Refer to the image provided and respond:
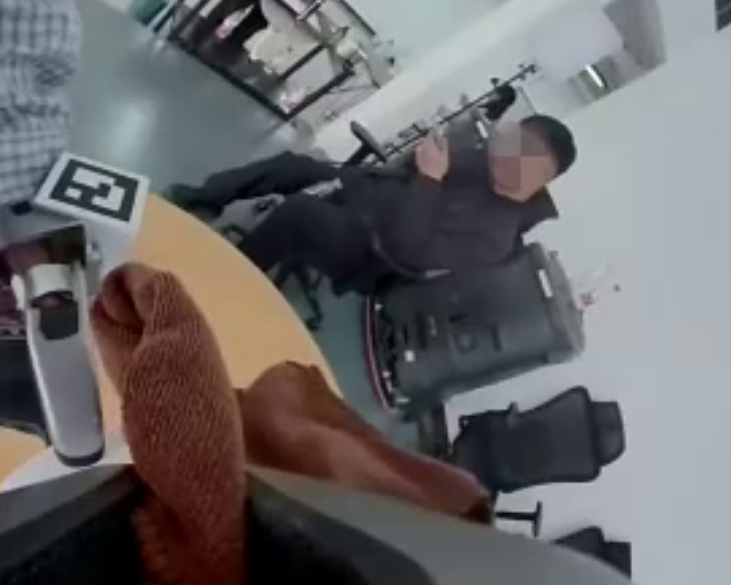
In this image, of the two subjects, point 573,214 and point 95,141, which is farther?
point 573,214

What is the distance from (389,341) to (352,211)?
1.062 m

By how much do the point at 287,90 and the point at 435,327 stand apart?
1.762m

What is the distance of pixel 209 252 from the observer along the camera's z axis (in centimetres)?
57.2

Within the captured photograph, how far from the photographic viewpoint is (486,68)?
7.545 feet

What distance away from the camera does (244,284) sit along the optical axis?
24.31 inches

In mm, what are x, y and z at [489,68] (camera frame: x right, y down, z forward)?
(788, -1250, 2303)

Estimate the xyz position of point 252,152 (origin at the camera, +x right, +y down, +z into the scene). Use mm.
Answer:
(-575, -766, 2082)

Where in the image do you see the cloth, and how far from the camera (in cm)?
(179, 478), 8.7 cm

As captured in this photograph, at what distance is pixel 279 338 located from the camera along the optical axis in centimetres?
64.9

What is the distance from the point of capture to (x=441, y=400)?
237.5 centimetres

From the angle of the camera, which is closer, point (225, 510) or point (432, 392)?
point (225, 510)

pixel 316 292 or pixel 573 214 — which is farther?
pixel 573 214

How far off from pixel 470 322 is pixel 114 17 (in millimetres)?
2371

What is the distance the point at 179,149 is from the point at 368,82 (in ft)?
6.269

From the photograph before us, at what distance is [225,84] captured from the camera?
2.123m

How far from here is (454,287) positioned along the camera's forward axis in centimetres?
220.7

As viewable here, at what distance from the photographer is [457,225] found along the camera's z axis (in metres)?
1.320
